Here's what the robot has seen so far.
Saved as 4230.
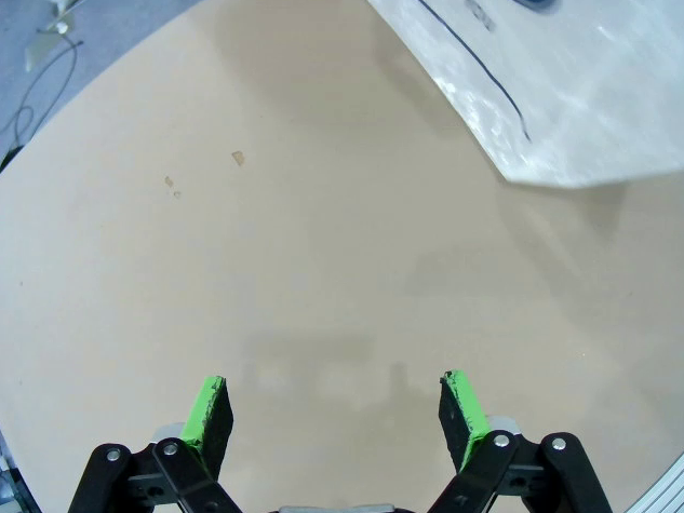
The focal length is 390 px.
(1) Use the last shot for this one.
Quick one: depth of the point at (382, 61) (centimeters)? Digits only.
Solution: 27.6
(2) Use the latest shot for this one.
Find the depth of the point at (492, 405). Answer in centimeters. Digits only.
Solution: 23.0
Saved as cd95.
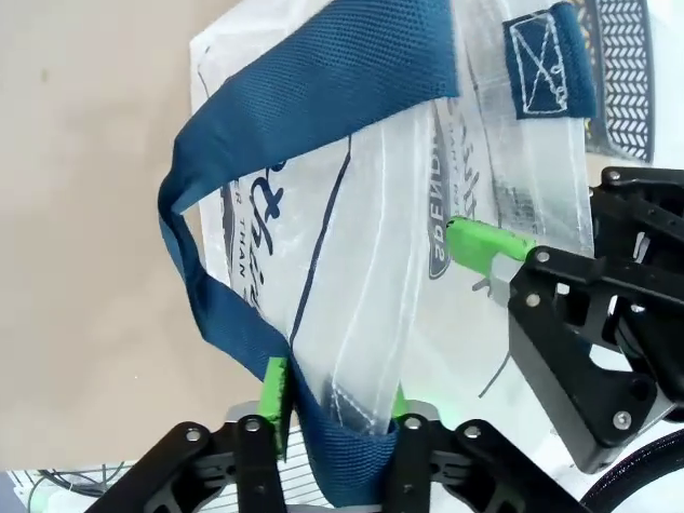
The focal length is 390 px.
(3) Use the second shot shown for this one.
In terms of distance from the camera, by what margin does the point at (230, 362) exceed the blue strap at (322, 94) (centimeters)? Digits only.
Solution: 28.7
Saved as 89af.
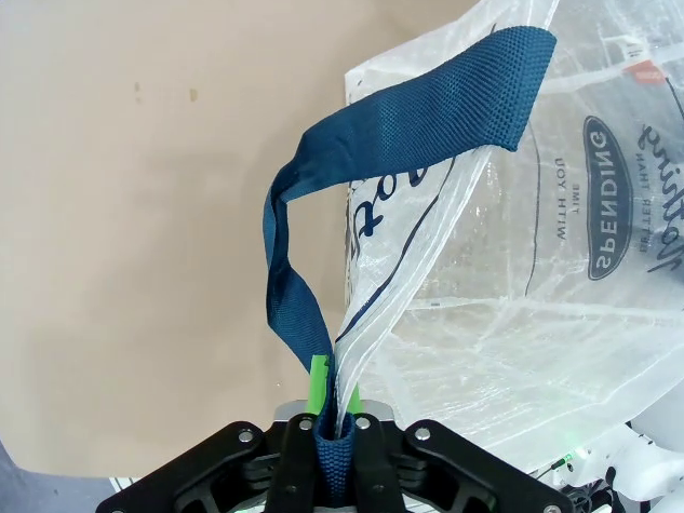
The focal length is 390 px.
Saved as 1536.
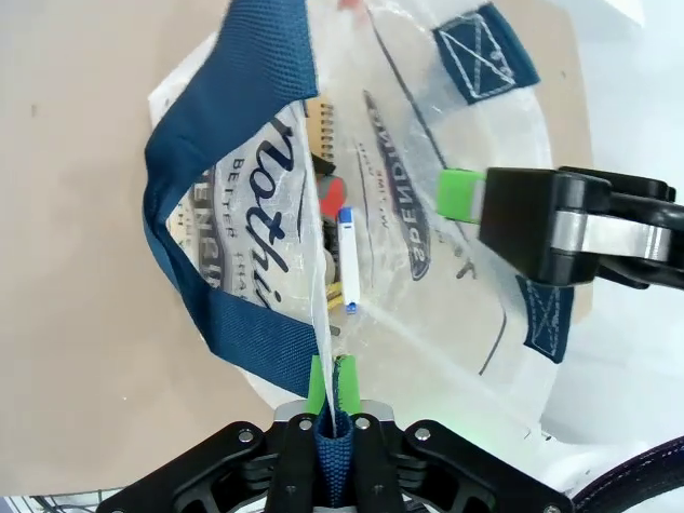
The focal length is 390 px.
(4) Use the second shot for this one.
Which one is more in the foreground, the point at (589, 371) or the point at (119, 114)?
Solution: point at (589, 371)
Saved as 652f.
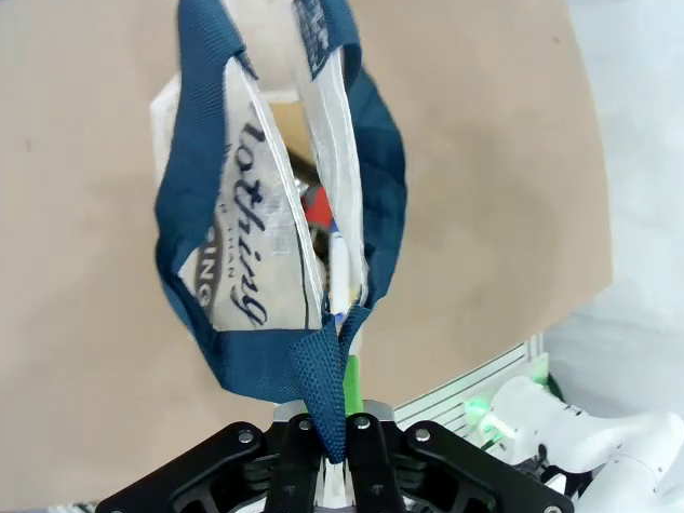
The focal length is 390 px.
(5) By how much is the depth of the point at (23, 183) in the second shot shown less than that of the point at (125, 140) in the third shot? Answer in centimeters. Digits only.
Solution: 6.3
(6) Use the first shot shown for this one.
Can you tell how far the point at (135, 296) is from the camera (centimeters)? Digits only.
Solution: 25.3
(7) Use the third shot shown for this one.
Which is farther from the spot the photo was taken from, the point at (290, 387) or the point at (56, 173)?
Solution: point at (290, 387)
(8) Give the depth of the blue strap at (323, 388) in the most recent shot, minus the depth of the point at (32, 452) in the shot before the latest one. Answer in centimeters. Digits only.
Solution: -16.5
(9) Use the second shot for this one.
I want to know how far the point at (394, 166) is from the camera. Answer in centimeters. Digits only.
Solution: 8.8
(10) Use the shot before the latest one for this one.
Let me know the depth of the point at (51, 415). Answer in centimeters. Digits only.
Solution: 28.7
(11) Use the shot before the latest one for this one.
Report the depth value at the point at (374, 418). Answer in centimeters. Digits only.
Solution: 10.6
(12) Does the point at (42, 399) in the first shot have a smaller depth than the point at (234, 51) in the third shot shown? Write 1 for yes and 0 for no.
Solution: 1
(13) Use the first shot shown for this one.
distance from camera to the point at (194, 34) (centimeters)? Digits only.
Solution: 29.3
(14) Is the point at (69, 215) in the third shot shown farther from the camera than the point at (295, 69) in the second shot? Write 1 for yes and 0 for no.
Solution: 1
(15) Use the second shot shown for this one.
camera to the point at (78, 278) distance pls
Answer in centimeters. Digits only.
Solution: 28.7
